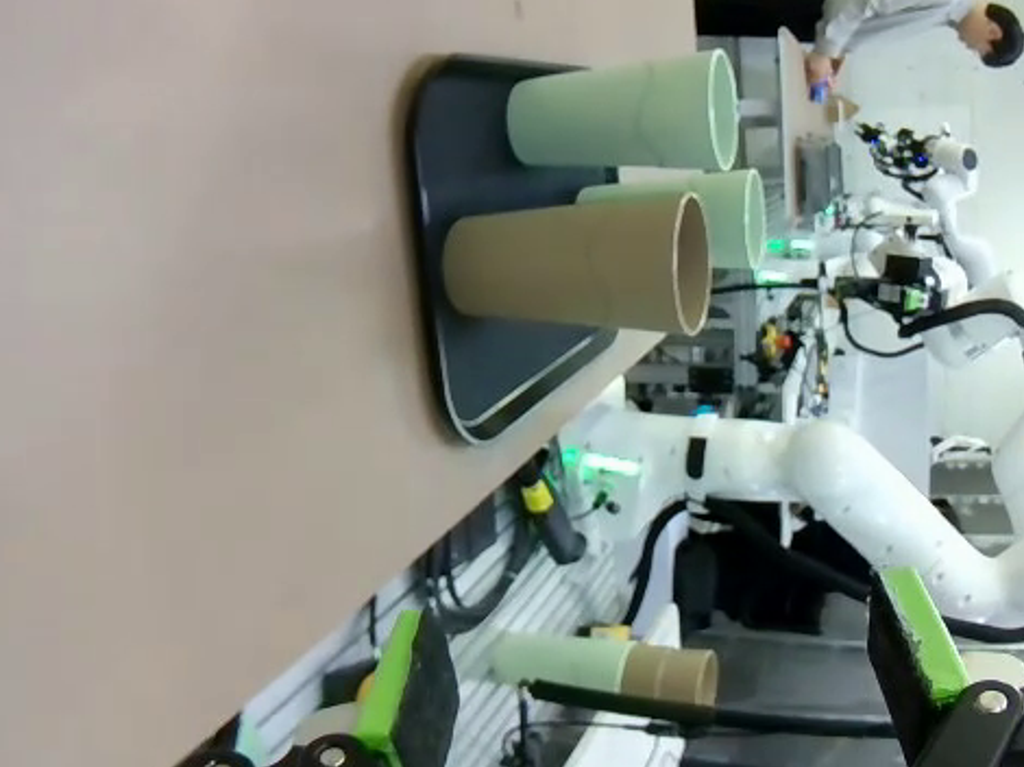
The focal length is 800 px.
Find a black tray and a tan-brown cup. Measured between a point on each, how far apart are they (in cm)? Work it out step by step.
Black tray: at (491, 382), depth ≈ 56.8 cm
Tan-brown cup: at (576, 262), depth ≈ 46.2 cm
Difference across the image ≈ 10.4 cm
Depth difference = 56.8 − 46.2 = 10.6 cm
Distance = √(difference across the image² + depth difference²) = √(10.4² + 10.6²) = 14.8 cm
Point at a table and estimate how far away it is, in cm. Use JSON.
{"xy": [184, 428], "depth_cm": 30.9}
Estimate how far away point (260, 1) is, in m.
0.342
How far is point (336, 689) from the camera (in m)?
0.595
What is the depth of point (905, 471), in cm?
238.3
